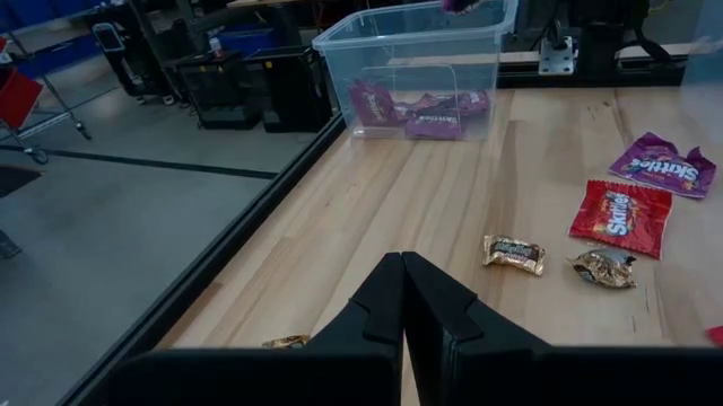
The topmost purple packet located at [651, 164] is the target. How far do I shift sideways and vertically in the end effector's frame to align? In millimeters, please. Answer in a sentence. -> The sideways and vertical offset from the gripper's axis to the topmost purple packet located at [651, 164] is 298 mm to the right and 35 mm down.
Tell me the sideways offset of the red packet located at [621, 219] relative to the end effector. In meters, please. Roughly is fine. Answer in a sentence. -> The left/right displacement of the red packet located at [621, 219] relative to the tool tip is 0.22 m to the right.
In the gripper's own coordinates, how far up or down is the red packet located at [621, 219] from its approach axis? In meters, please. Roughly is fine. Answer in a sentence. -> The TCP, moving up or down in the end effector's frame to center on the red packet located at [621, 219], needs to go 0.07 m down.
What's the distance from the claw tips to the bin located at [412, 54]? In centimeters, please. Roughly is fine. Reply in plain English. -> Straight-line range from the fingertips to the bin located at [412, 54]: 40 cm.
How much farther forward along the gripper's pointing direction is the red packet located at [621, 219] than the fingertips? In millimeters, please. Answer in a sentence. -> To be level with the red packet located at [621, 219], the gripper must still advance 209 mm.
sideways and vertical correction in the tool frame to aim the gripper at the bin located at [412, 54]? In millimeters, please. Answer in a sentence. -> To center the bin located at [412, 54] on the tool axis, the gripper moves 49 mm to the right and 78 mm up.
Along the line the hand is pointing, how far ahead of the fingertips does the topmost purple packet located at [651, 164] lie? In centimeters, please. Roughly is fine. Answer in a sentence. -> Ignoring sideways offset, the topmost purple packet located at [651, 164] is ahead of the fingertips along the tool axis by 29 cm.
